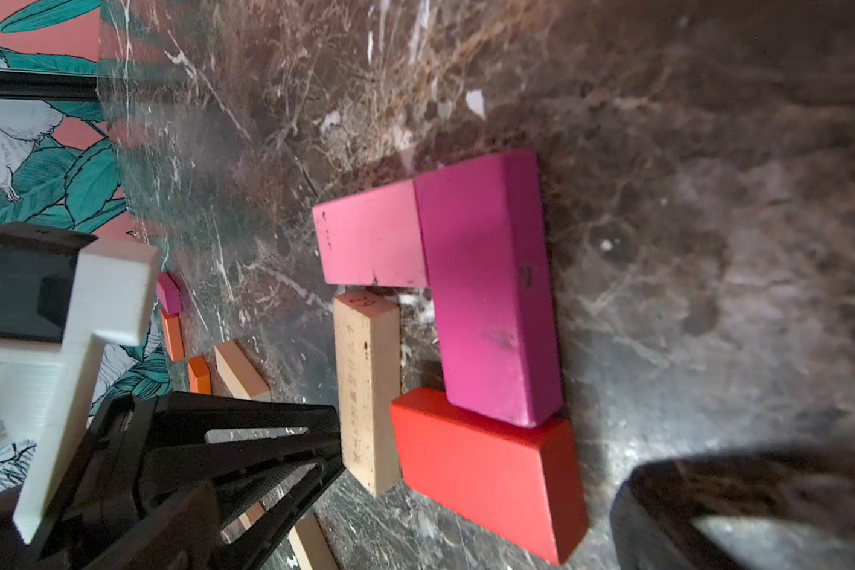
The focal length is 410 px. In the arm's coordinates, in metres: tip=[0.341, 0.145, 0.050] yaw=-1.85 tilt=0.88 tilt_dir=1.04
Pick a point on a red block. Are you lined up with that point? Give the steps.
Red block: at (502, 472)
Going straight down, the gripper lands at: (480, 457)
Error right in the image ≈ 0.007 m
Error up in the image ≈ 0.000 m
Image right, in the arm's axes = (cos(yaw), sin(yaw)) = (cos(-1.85), sin(-1.85)) = (-0.276, -0.961)
Image up, in the arm's axes = (-sin(yaw), cos(yaw)) = (0.961, -0.276)
Move = error right × image right + error up × image up = 0.007 × (-0.276, -0.961) + 0.000 × (0.961, -0.276) = (-0.002, -0.007) m
New position = tip + move = (0.341, 0.145) + (-0.002, -0.007) = (0.339, 0.138) m
Length of the move = √((-0.002)² + (-0.007)²) = 0.007 m
Lined up (within 0.02 m)? 0.007 < 0.02, so yes
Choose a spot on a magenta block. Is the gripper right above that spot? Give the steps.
Magenta block: at (482, 211)
Going straight down, the gripper lands at: (480, 457)
Error right in the image ≈ -0.001 m
Error up in the image ≈ 0.062 m
Image right, in the arm's axes = (cos(yaw), sin(yaw)) = (cos(-1.85), sin(-1.85)) = (-0.276, -0.961)
Image up, in the arm's axes = (-sin(yaw), cos(yaw)) = (0.961, -0.276)
Move = error right × image right + error up × image up = -0.001 × (-0.276, -0.961) + 0.062 × (0.961, -0.276) = (0.060, -0.016) m
New position = tip + move = (0.341, 0.145) + (0.060, -0.016) = (0.401, 0.129) m
Length of the move = √(0.060² + (-0.016)²) = 0.062 m
Lined up (within 0.02 m)? 0.062 ≥ 0.02, so no
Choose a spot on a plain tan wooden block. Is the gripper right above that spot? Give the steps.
Plain tan wooden block: at (365, 314)
Going straight down, the gripper lands at: (480, 457)
Error right in the image ≈ -0.053 m
Error up in the image ≈ 0.023 m
Image right, in the arm's axes = (cos(yaw), sin(yaw)) = (cos(-1.85), sin(-1.85)) = (-0.276, -0.961)
Image up, in the arm's axes = (-sin(yaw), cos(yaw)) = (0.961, -0.276)
Move = error right × image right + error up × image up = -0.053 × (-0.276, -0.961) + 0.023 × (0.961, -0.276) = (0.037, 0.045) m
New position = tip + move = (0.341, 0.145) + (0.037, 0.045) = (0.378, 0.190) m
Length of the move = √(0.037² + 0.045²) = 0.058 m
Lined up (within 0.02 m)? 0.058 ≥ 0.02, so no
